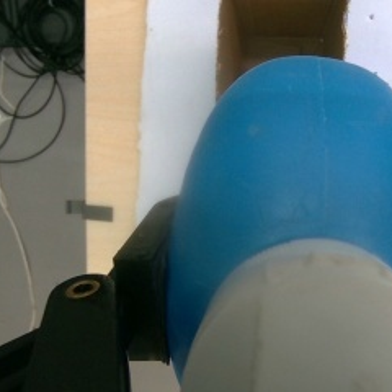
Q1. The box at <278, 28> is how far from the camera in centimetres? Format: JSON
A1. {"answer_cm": 38.3}

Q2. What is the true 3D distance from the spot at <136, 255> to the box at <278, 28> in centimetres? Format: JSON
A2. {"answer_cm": 38.0}

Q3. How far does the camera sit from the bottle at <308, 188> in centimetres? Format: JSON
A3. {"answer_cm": 6.8}

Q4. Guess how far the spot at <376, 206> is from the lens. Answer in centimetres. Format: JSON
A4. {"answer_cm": 6.6}

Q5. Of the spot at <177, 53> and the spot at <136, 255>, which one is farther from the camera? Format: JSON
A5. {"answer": "spot at <177, 53>"}

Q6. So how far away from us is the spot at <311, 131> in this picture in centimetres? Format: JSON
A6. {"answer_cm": 7.3}

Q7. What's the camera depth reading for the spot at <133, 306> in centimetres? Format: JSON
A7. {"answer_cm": 7.7}

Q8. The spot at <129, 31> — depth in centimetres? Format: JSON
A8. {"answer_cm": 47.1}

